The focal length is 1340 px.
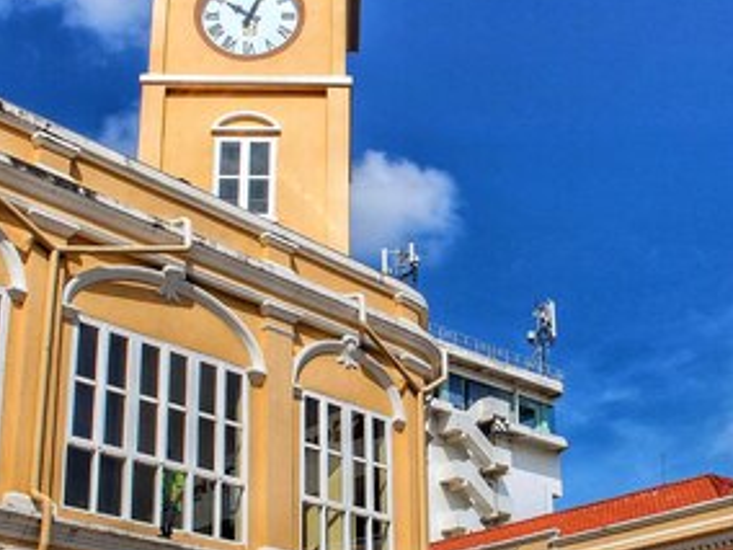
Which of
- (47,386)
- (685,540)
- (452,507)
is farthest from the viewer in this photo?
(452,507)

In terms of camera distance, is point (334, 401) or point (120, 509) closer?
point (120, 509)

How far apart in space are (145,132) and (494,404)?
33.1 metres

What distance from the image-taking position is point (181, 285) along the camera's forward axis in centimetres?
1688

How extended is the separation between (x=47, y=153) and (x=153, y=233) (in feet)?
5.04

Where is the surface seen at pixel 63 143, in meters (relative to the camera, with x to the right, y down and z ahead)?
(-3.59, -1.55, 16.45)

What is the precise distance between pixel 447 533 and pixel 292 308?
31561mm

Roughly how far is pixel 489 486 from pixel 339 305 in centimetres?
3336

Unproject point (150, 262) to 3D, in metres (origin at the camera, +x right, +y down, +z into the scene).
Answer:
(-2.62, -0.14, 16.72)

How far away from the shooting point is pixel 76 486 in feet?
49.6

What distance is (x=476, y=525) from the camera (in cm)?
5023

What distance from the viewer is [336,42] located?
2233cm

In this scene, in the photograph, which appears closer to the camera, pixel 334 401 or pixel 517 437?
pixel 334 401

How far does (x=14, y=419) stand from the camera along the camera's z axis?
47.9 ft

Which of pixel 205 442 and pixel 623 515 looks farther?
pixel 623 515

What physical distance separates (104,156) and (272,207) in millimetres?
4751

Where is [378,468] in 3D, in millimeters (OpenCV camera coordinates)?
(164, 2777, 19158)

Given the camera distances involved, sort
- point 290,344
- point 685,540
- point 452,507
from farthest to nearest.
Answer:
point 452,507, point 685,540, point 290,344

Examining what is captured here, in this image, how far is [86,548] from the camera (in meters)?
14.7

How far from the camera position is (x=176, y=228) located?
671 inches

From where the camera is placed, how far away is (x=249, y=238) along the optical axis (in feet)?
60.4

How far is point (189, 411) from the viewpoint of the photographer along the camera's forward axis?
54.2ft

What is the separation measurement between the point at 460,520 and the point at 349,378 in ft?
105
